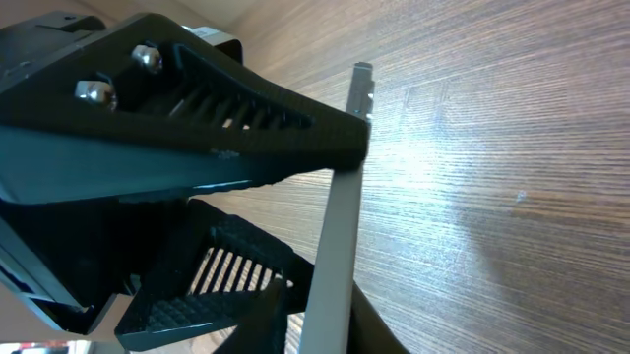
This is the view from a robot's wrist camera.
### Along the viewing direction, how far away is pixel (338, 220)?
~7.5 cm

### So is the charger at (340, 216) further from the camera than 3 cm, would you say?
yes

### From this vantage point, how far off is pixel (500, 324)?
~18.7 cm

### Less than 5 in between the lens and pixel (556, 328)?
no

